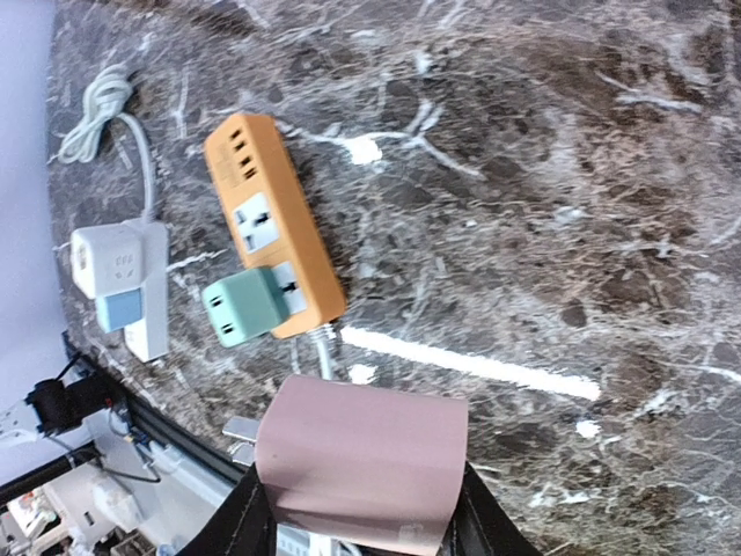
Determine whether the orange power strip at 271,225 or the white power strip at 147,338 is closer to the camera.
orange power strip
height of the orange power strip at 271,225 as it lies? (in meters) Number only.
0.031
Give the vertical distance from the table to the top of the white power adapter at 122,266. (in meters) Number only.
0.091
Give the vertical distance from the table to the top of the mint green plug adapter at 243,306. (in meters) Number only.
0.076
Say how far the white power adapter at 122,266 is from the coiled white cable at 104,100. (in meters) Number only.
0.189
